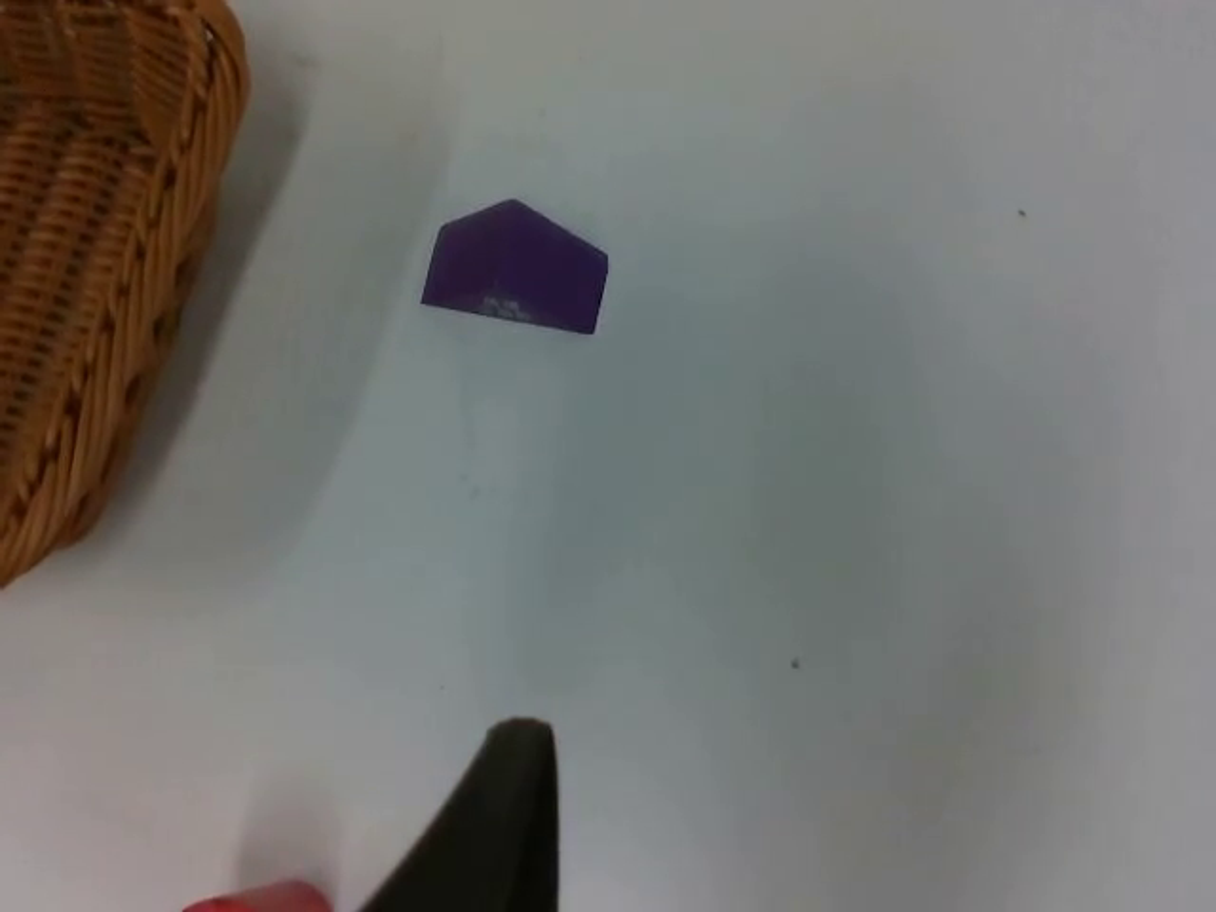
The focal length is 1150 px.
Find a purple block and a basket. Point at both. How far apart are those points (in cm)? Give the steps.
Purple block: pixel (504, 265), depth ≈ 35.7 cm
Basket: pixel (124, 94), depth ≈ 37.8 cm
Gap across the image ≈ 13.7 cm
Depth gap = 37.8 − 35.7 = 2.1 cm
Straight-line distance = √(gap across the image² + depth gap²) = √(13.7² + 2.1²) = 13.9 cm
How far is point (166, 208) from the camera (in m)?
0.325
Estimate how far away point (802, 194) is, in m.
0.393
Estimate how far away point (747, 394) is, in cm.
37.3
